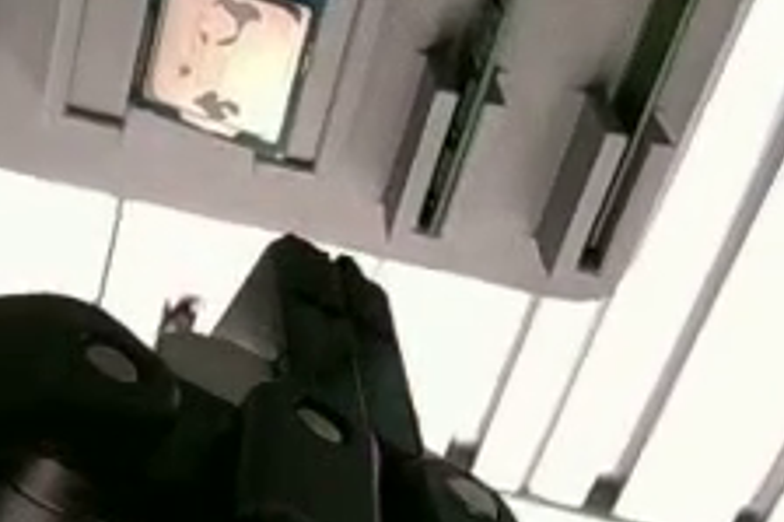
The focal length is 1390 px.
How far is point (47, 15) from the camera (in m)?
0.297
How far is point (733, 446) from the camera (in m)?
0.354
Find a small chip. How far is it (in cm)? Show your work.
Pixel: (229, 50)
Opposite edges: (154, 34), (304, 71)
Apparent span = √((304 − 154)² + (71 − 34)²) = 154 px
True span ≈ 3.3 cm
Depth = focal length × true span ÷ apparent span = 1390 × 3.3 ÷ 154 = 29.8 cm
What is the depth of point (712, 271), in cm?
32.9
